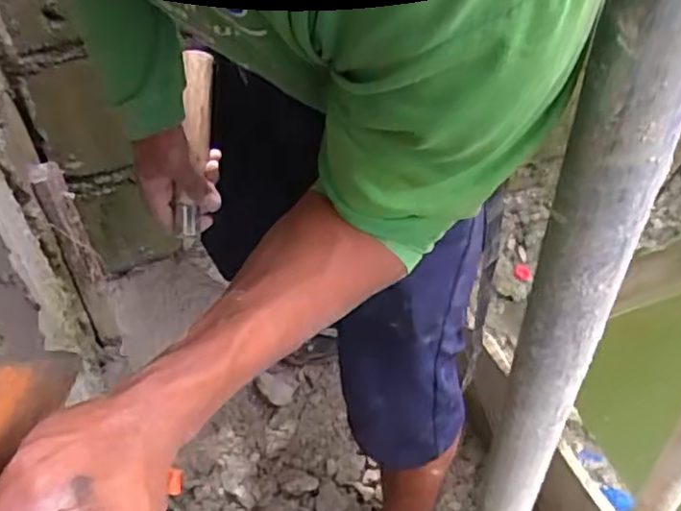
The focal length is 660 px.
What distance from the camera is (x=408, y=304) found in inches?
23.12

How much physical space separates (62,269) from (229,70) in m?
0.451

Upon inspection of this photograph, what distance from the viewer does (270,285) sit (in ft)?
1.248

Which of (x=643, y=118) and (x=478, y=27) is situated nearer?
(x=478, y=27)

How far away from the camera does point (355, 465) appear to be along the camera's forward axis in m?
1.066

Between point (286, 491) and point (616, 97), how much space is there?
2.971 feet

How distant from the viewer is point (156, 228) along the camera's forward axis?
3.782 feet

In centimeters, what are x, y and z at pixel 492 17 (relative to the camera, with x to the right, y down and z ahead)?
(4.9, -7.7, 21.4)

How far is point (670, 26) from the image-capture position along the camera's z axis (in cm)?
25.6

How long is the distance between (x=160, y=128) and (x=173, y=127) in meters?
0.013

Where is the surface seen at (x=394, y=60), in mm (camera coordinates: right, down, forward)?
(19, -71, 240)

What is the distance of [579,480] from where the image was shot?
0.779 m

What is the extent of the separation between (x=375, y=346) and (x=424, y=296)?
0.073m

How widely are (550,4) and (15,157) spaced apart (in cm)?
86.4

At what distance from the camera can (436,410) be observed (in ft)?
2.214

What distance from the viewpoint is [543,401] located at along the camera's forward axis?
45.9 centimetres

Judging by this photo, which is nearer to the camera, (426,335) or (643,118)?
(643,118)

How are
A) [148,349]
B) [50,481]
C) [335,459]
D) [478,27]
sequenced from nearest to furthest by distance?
[478,27] → [50,481] → [148,349] → [335,459]

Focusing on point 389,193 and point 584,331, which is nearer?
point 389,193

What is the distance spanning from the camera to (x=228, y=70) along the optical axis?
68.3 cm

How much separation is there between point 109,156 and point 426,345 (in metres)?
0.722

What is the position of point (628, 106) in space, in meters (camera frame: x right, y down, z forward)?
(0.123, -0.064, 0.284)

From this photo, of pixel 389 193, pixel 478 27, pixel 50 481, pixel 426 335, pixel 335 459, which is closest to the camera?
pixel 478 27
